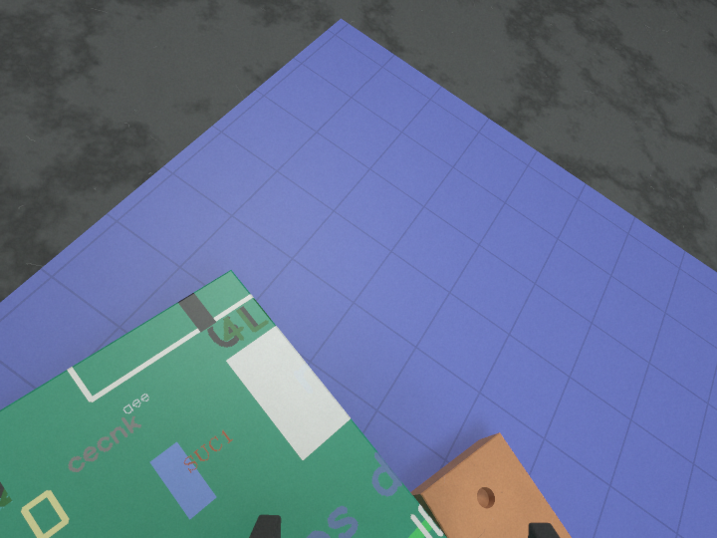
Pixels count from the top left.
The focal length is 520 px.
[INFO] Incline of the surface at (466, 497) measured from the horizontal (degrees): 0 deg
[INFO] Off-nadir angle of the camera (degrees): 30 deg
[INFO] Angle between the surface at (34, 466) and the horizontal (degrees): 0 deg
